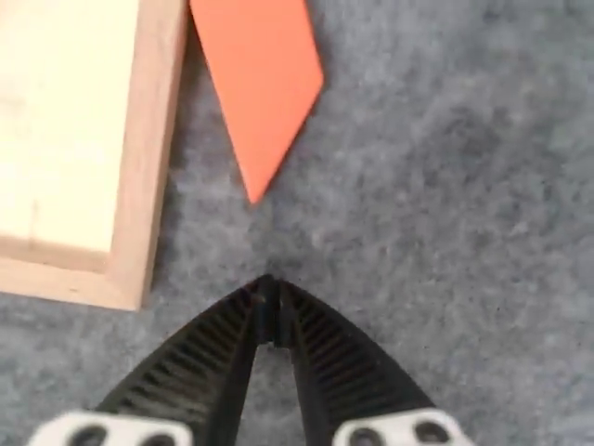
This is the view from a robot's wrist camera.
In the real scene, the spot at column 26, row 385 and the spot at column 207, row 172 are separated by 3 in, point to point.
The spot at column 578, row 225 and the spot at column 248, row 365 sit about 4 in from each other.
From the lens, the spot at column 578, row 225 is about 5 in away.
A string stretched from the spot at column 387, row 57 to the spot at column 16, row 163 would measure 4 in.
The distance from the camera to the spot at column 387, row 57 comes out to 4 in.
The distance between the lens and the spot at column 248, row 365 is 4 in.
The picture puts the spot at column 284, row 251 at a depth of 5 in.
